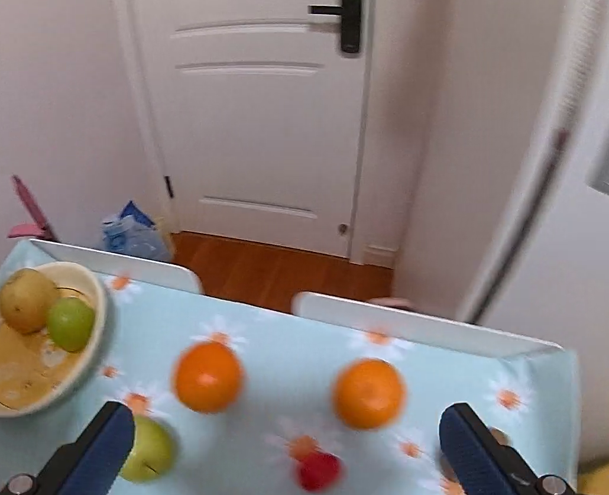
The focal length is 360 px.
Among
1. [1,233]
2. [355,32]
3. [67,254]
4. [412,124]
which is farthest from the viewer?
[412,124]

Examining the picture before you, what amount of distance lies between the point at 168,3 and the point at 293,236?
980mm

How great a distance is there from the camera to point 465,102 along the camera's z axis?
49.9 cm

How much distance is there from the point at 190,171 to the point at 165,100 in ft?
0.999

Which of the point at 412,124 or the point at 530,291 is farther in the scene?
the point at 412,124

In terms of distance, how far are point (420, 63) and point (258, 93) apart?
1.602 feet

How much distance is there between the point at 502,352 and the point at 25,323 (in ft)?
1.564

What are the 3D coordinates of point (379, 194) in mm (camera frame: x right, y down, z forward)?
(252, -182, 1207)

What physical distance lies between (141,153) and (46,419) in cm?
118.1

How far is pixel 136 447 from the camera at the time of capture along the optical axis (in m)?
0.205

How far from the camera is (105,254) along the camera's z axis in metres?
0.355

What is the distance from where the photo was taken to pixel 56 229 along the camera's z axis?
2.940 ft

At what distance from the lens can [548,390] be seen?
0.253 metres

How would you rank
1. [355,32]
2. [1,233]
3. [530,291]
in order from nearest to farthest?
[530,291]
[1,233]
[355,32]

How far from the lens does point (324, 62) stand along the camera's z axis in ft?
3.086

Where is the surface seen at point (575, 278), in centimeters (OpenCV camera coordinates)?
(28.8, 2.0, 30.6)

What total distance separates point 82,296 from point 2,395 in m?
0.144

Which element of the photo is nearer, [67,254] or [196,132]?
[67,254]

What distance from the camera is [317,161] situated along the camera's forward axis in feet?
3.874

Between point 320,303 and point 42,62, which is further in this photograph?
point 42,62

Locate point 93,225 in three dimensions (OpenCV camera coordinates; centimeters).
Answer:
(-69.4, -9.7, 105.7)

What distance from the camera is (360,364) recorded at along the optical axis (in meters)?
0.263

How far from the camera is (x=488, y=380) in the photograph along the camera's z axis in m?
0.289
